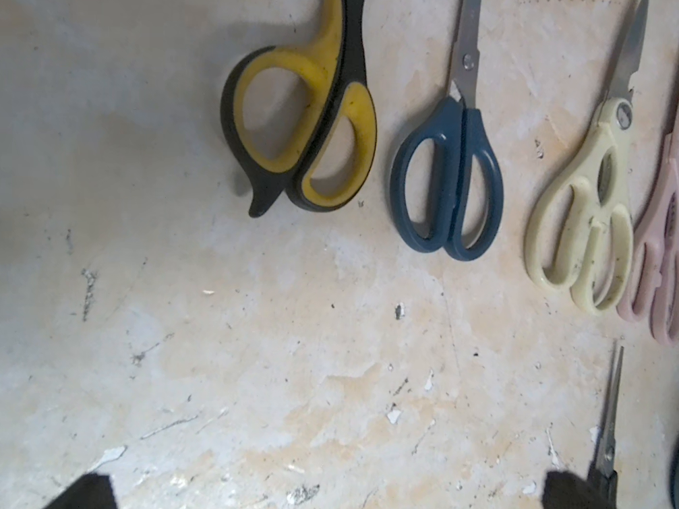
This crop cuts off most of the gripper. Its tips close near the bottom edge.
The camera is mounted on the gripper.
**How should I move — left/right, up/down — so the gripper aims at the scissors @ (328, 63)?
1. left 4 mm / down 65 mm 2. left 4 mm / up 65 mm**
2

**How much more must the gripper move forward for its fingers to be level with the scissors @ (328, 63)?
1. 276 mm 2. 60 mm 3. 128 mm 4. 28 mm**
3

